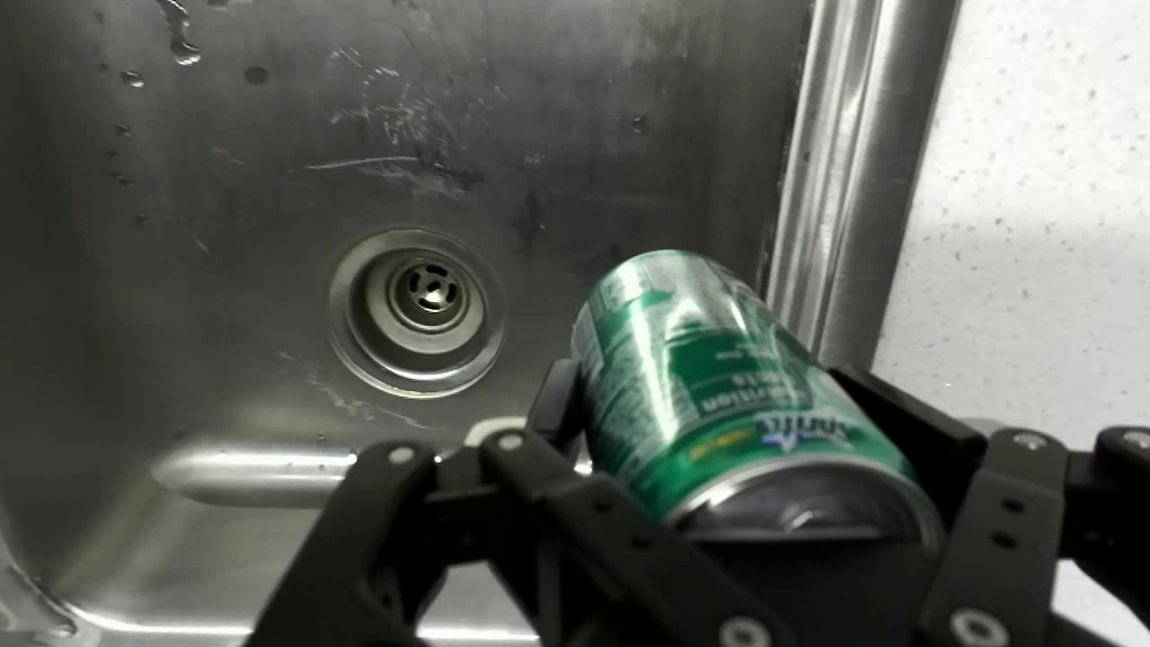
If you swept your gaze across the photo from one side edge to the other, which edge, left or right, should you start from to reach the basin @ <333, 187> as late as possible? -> right
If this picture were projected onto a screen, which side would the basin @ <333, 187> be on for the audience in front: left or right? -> left
